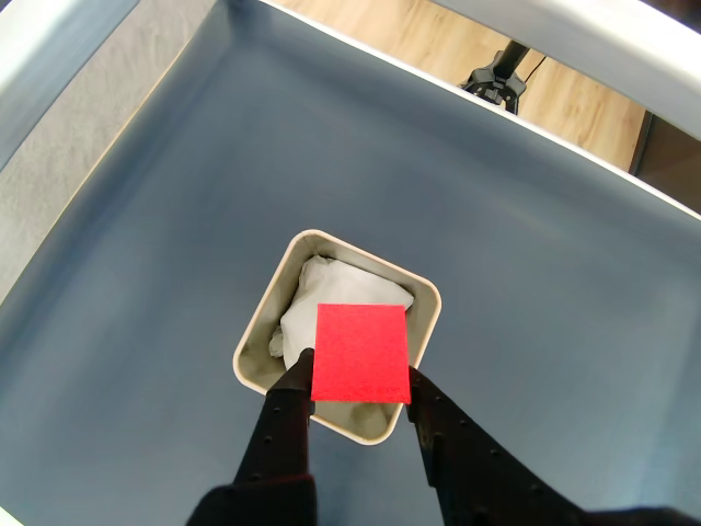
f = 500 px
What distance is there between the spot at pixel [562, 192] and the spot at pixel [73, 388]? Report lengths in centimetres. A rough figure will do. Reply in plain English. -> A straight line from the spot at pixel [562, 192] to the spot at pixel [73, 388] would be 28 centimetres long.
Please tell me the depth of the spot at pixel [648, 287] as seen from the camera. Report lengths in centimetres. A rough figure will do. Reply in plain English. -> In this image, the depth of the spot at pixel [648, 287] is roughly 24 centimetres.
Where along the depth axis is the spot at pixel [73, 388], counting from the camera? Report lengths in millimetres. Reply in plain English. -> The camera sees the spot at pixel [73, 388] at a depth of 218 millimetres.
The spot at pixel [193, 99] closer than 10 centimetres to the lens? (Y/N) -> N
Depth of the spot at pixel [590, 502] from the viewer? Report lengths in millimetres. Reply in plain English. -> The depth of the spot at pixel [590, 502] is 216 millimetres.
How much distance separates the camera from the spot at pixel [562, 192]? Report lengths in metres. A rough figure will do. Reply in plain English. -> The spot at pixel [562, 192] has a depth from the camera of 0.26 metres.
